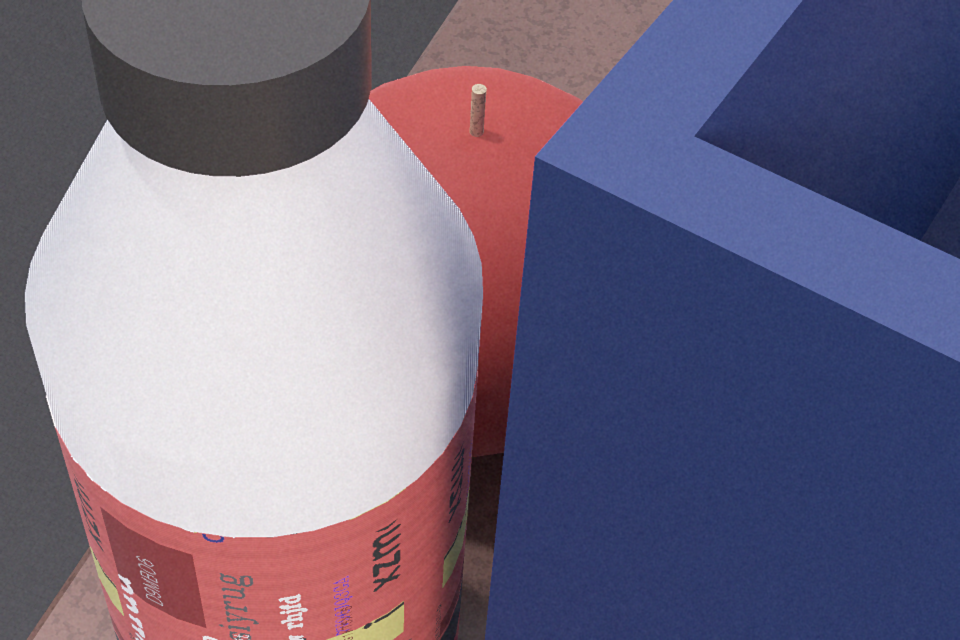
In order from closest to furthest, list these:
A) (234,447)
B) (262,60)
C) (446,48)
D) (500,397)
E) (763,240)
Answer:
(763,240)
(262,60)
(234,447)
(500,397)
(446,48)

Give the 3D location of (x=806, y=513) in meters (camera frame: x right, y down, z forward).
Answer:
(0.030, 0.018, 0.143)

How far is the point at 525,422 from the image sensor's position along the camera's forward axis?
0.16m

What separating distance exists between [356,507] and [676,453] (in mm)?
60

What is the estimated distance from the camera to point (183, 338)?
0.579 ft

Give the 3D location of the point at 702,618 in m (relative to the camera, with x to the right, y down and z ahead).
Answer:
(0.023, 0.031, 0.165)

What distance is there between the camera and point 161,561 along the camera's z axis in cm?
20.4

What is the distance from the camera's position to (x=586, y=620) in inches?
7.08

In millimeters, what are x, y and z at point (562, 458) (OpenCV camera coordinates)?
(8, 14, 160)

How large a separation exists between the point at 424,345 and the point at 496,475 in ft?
0.42

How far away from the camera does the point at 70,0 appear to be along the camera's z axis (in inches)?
63.57

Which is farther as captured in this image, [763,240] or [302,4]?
[302,4]

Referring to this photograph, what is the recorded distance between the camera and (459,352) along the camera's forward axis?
194 mm

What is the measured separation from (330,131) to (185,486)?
0.05m

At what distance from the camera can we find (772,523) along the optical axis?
0.15 m

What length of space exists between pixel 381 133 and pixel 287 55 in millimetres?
27

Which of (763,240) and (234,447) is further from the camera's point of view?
(234,447)

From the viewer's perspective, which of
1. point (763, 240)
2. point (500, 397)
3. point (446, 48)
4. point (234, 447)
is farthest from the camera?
point (446, 48)

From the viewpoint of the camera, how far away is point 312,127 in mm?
164

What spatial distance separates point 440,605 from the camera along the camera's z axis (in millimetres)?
239

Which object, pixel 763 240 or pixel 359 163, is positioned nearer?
pixel 763 240

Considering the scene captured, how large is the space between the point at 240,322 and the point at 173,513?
32mm

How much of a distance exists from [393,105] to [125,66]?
5.03 inches
